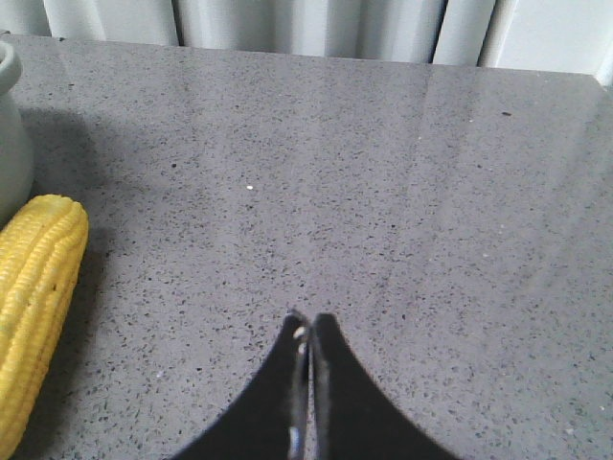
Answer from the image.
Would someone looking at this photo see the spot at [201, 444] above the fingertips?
No.
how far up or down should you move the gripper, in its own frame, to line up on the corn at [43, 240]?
It's 2.7 cm down.
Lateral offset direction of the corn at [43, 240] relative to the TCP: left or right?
I'm going with left.
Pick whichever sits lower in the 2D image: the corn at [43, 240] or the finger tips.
The finger tips are lower in the 2D image.
